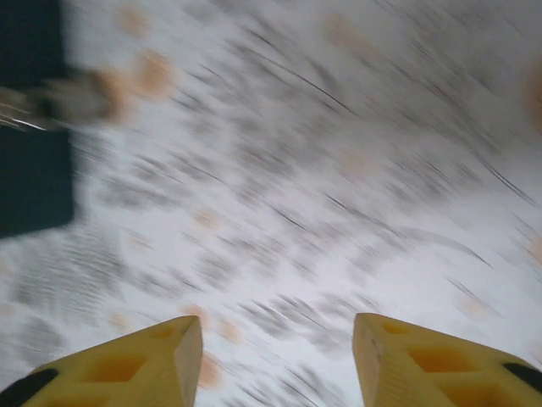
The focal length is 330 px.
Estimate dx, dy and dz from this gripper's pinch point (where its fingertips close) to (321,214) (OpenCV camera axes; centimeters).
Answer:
(2.5, -2.9, 8.6)

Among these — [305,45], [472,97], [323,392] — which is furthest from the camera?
[323,392]

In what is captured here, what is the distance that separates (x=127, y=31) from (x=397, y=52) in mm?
169

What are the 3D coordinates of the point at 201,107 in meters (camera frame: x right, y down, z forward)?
(-0.043, -0.058, 0.199)

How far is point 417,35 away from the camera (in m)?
0.150

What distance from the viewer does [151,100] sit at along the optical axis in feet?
0.699

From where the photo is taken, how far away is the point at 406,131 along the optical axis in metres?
0.157

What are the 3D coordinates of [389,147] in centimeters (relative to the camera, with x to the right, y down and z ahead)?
(5.7, -2.7, 16.1)

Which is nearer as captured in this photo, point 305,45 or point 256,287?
point 305,45

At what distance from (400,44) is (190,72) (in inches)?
4.68

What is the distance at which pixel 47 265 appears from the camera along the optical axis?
0.279 meters

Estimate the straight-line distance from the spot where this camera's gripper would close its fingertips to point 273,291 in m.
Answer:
0.105

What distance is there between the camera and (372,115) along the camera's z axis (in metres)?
0.162

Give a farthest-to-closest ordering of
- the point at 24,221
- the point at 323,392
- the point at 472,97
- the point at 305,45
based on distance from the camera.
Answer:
the point at 24,221 → the point at 323,392 → the point at 305,45 → the point at 472,97

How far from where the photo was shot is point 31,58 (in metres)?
0.209

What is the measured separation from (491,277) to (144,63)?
0.755ft

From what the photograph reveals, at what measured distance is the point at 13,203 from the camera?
0.676 feet

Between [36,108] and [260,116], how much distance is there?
14.4 centimetres

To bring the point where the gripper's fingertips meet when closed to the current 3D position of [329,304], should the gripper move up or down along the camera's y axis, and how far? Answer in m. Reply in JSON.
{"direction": "down", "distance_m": 0.021}

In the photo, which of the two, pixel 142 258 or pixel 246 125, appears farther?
pixel 142 258

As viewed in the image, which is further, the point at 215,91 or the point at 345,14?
the point at 215,91

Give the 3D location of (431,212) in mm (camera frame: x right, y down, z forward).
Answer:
(76, 4, 158)

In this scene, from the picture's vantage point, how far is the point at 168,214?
0.220 meters

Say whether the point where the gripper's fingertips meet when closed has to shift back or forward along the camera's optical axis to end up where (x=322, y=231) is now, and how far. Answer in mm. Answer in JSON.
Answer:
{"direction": "forward", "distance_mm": 87}

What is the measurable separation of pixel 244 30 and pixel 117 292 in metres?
0.204

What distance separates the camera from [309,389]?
19.7 centimetres

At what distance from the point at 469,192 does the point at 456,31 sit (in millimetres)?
71
